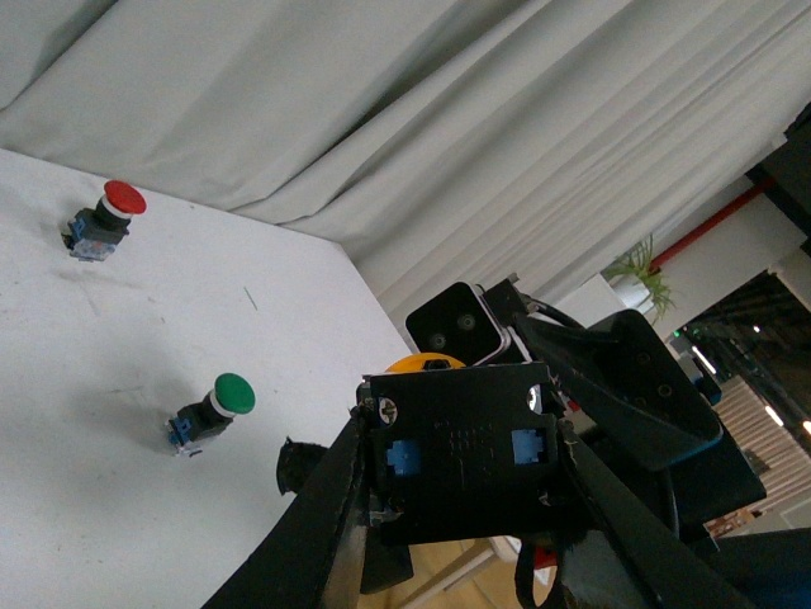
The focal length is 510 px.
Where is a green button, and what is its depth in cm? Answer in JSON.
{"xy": [235, 393], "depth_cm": 41.0}
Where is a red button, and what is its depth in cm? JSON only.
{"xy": [122, 196], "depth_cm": 45.0}
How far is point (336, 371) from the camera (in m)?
0.718
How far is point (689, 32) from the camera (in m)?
0.897
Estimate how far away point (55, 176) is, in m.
0.506
